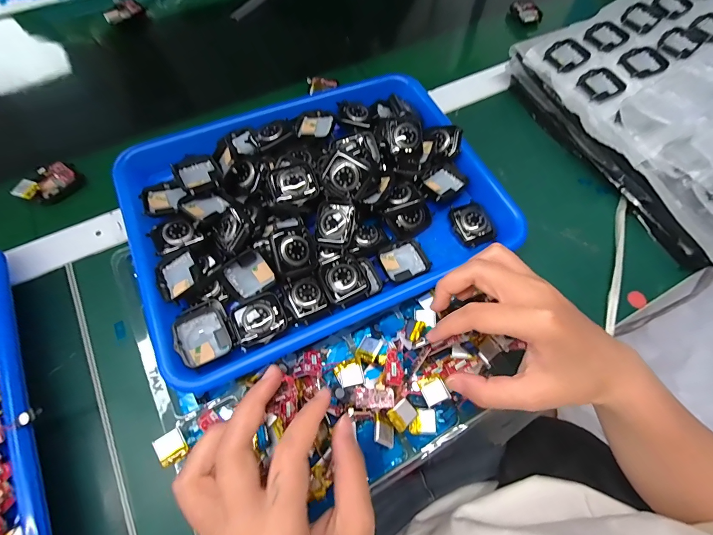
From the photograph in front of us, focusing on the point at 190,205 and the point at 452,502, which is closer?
the point at 190,205

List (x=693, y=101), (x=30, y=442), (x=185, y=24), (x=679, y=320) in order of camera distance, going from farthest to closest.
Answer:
1. (x=185, y=24)
2. (x=679, y=320)
3. (x=693, y=101)
4. (x=30, y=442)

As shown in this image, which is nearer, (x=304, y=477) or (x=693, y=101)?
(x=304, y=477)

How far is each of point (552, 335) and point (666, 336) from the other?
0.56 m

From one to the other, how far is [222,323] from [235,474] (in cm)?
12.8

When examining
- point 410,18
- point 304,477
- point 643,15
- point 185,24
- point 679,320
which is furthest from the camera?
point 410,18

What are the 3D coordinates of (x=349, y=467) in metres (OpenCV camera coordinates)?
(-0.004, 0.114, 0.194)

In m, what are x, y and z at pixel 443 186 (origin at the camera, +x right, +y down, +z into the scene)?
(0.086, -0.081, 0.338)

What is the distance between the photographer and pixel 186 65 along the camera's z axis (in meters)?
1.03

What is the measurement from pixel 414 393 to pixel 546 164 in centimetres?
31.1

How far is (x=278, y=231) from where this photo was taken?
28.1cm

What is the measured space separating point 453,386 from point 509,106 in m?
0.36

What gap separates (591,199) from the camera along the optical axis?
1.203 feet

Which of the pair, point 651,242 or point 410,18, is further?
point 410,18

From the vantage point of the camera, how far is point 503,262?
0.23 meters

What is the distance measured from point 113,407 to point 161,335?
0.09 metres

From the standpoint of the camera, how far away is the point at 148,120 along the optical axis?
1.10 metres

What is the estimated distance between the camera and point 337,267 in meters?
0.29

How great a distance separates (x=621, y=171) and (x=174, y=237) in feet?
1.44

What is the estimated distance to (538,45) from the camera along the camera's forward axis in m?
0.38

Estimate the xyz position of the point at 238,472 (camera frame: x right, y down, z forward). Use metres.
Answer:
(-0.058, 0.102, 0.169)

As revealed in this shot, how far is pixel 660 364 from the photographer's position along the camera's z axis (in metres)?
0.57

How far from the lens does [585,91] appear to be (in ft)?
1.16
